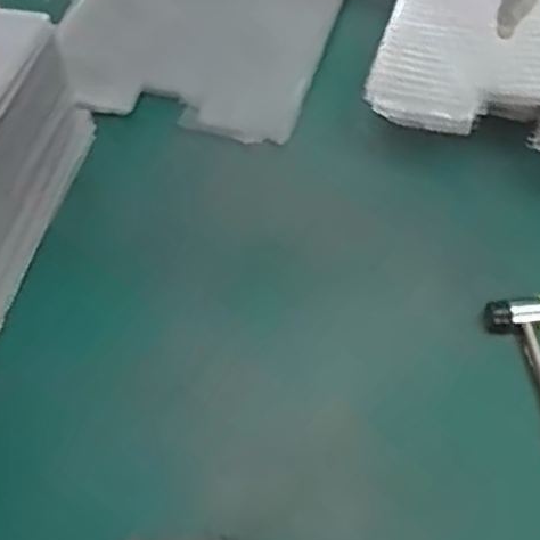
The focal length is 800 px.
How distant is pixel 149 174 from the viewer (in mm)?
722

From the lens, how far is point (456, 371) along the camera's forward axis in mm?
720

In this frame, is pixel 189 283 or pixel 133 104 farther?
pixel 133 104

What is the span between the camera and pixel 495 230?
2.433ft

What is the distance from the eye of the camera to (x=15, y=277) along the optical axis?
2.229 feet

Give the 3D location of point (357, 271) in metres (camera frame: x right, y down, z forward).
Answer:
(0.080, 0.001, 0.724)

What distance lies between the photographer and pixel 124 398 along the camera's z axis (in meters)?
0.689

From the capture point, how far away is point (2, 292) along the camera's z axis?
2.182 feet

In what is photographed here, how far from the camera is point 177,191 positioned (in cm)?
71.2

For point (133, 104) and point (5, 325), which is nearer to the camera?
point (5, 325)

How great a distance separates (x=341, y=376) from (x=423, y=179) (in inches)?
7.88

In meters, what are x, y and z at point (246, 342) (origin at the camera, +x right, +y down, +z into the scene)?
(-0.019, 0.061, 0.710)

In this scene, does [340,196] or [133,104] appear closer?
[340,196]

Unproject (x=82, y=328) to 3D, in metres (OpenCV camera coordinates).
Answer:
(-0.150, 0.046, 0.675)

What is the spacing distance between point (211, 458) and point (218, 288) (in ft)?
0.471

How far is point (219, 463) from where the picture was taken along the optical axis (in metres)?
0.703

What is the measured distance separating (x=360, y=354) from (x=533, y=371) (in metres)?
0.157

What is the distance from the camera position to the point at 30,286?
681mm

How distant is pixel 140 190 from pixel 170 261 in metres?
0.070

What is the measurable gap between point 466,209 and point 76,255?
0.354 meters

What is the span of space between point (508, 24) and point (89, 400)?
1.480ft
